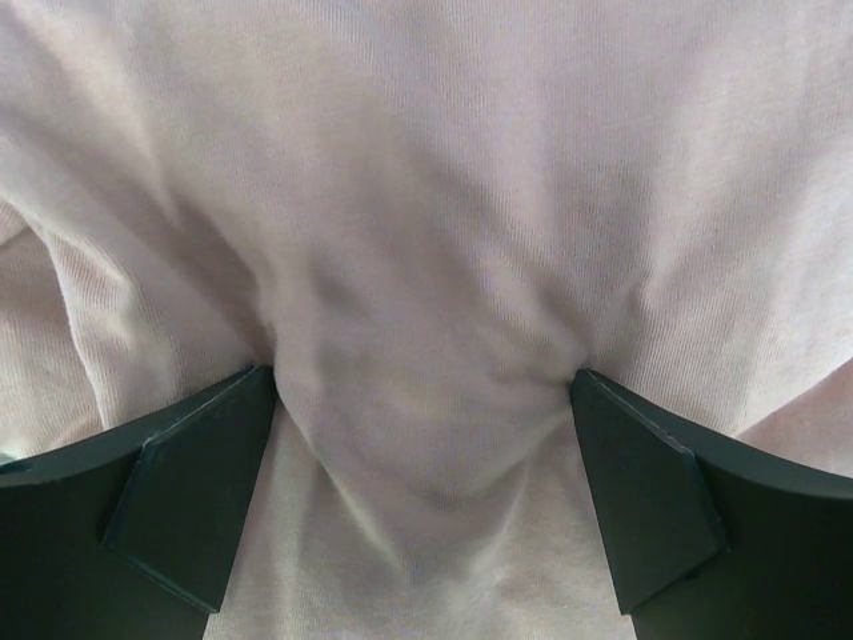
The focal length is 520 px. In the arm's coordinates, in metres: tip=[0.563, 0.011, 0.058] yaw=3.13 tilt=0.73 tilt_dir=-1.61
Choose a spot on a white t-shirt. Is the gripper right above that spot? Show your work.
White t-shirt: pixel (433, 207)
Where the gripper would land: (418, 382)
Offset right in the picture ≈ 0.003 m
Offset up in the picture ≈ 0.048 m
Picture right, in the arm's axes = (cos(yaw), sin(yaw)) = (cos(3.13), sin(3.13)) = (-1.000, 0.012)
Picture up, in the arm's axes = (-sin(yaw), cos(yaw)) = (-0.012, -1.000)
Move = offset right × picture right + offset up × picture up = 0.003 × (-1.000, 0.012) + 0.048 × (-0.012, -1.000) = (-0.004, -0.048) m
Target = tip + move = (0.563, 0.011) + (-0.004, -0.048) = (0.559, -0.037) m
Distance to move = √((-0.004)² + (-0.048)²) = 0.048 m
Lined up (within 0.02 m)? 0.048 ≥ 0.02, so no
